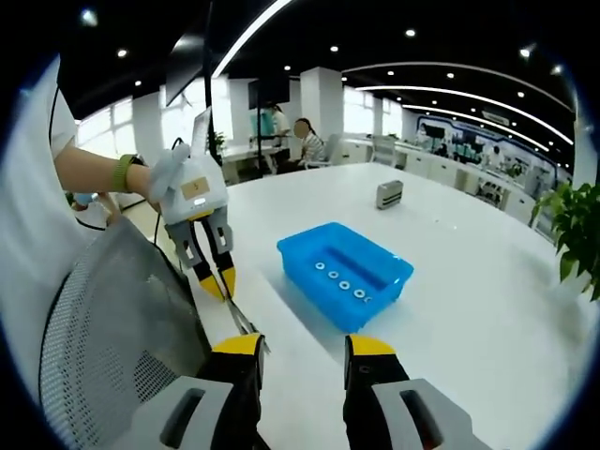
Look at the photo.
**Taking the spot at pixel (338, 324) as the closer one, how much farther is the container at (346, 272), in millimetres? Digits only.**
89

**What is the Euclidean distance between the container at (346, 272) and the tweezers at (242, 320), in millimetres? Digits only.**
173

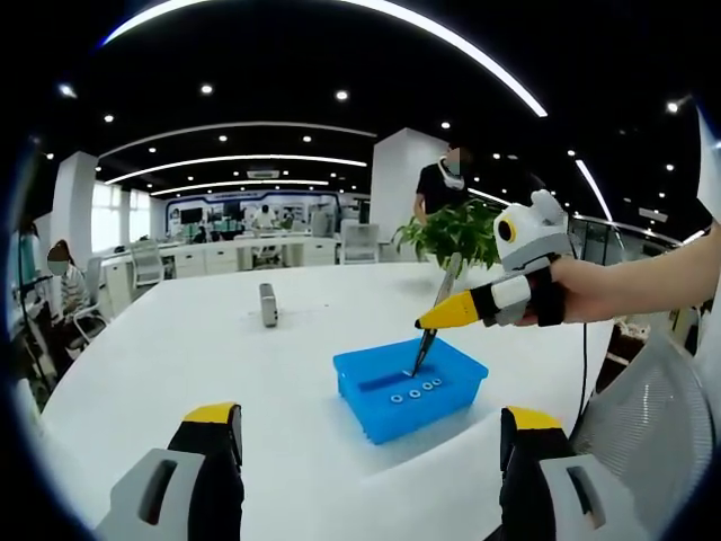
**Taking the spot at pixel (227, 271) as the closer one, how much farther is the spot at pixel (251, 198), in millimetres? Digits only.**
2270

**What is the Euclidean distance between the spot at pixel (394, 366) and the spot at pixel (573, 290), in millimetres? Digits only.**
255

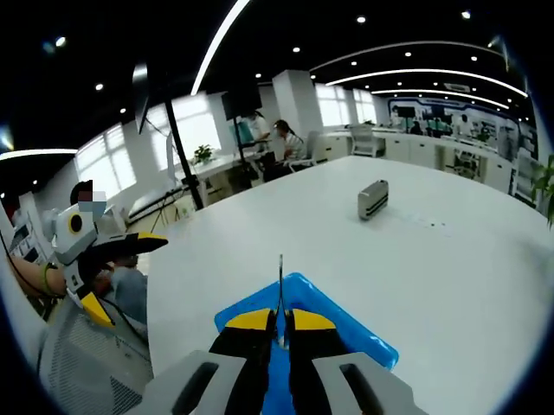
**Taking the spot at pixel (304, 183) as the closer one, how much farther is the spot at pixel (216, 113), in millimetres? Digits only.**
2916

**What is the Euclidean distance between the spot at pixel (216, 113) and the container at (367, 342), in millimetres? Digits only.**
4680

